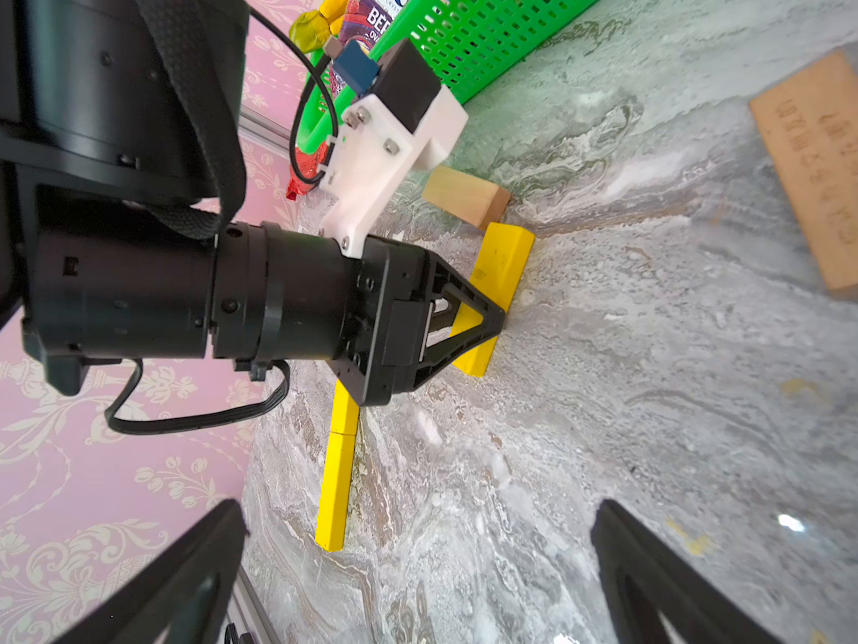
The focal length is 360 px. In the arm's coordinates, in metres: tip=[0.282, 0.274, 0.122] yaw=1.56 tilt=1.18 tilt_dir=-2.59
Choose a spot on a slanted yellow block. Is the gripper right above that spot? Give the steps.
Slanted yellow block: pixel (329, 538)
Where the gripper would land: (620, 514)
Gap right in the image ≈ -0.251 m
Gap up in the image ≈ -0.027 m
Image right, in the arm's axes = (cos(yaw), sin(yaw)) = (cos(1.56), sin(1.56)) = (0.011, 1.000)
Image up, in the arm's axes = (-sin(yaw), cos(yaw)) = (-1.000, 0.011)
Move = gap right × image right + gap up × image up = -0.251 × (0.011, 1.000) + (-0.027) × (-1.000, 0.011) = (0.024, -0.251) m
New position = tip + move = (0.282, 0.274) + (0.024, -0.251) = (0.306, 0.023) m
Length of the move = √(0.024² + (-0.251)²) = 0.252 m
Lined up (within 0.02 m)? 0.252 ≥ 0.02, so no
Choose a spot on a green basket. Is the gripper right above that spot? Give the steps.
Green basket: pixel (472, 36)
Where the gripper would land: (620, 514)
Gap right in the image ≈ -0.008 m
Gap up in the image ≈ 0.265 m
Image right, in the arm's axes = (cos(yaw), sin(yaw)) = (cos(1.56), sin(1.56)) = (0.011, 1.000)
Image up, in the arm's axes = (-sin(yaw), cos(yaw)) = (-1.000, 0.011)
Move = gap right × image right + gap up × image up = -0.008 × (0.011, 1.000) + 0.265 × (-1.000, 0.011) = (-0.265, -0.005) m
New position = tip + move = (0.282, 0.274) + (-0.265, -0.005) = (0.017, 0.269) m
Length of the move = √((-0.265)² + (-0.005)²) = 0.265 m
Lined up (within 0.02 m)? 0.265 ≥ 0.02, so no
